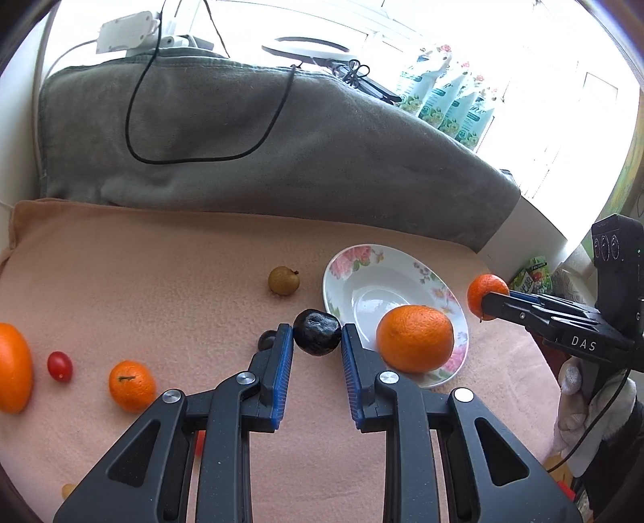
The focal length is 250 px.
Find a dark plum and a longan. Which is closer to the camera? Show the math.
Dark plum: at (316, 331), depth ≈ 11.3 cm
Longan: at (283, 280), depth ≈ 22.8 cm
Comparison: 11.3 < 22.8
Answer: dark plum
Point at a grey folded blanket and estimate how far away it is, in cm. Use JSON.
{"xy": [241, 136], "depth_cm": 22.2}
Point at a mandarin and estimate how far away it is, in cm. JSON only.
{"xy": [132, 386], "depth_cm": 11.2}
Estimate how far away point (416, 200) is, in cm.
34.0
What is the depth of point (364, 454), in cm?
14.6
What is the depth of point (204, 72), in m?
0.159
